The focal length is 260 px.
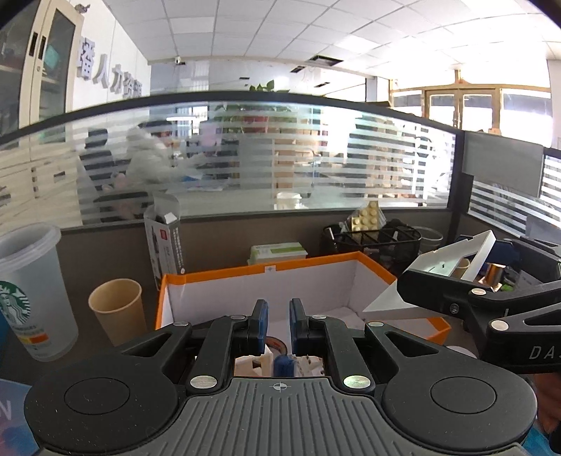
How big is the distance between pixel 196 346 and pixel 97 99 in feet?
9.32

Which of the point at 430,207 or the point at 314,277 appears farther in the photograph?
the point at 430,207

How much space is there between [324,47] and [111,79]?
3.17 m

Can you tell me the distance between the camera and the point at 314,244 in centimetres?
51.2

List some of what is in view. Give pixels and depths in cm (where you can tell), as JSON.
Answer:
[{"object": "black mesh organizer", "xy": [379, 242]}, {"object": "orange-rimmed white box", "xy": [267, 269], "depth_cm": 34.6}, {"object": "yellow studded plate", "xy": [366, 219], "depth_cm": 51.0}, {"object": "paper cup", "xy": [119, 312], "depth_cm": 25.4}, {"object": "tape roll", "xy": [277, 346]}]

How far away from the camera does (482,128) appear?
9.405 ft

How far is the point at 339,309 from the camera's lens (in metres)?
0.41

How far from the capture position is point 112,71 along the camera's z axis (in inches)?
78.82

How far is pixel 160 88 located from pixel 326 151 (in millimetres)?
4748

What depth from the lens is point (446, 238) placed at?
0.62m

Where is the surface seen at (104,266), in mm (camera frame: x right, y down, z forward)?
(-335, 47, 412)

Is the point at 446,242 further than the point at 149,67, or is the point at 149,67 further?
the point at 149,67

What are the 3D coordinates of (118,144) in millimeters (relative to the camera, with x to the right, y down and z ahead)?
(-275, -164, 357)

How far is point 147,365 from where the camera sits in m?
0.06

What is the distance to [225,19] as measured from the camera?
230.6 centimetres

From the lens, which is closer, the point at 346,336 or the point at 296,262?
the point at 346,336

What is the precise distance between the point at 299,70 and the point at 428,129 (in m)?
4.94

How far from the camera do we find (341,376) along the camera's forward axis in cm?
6.1
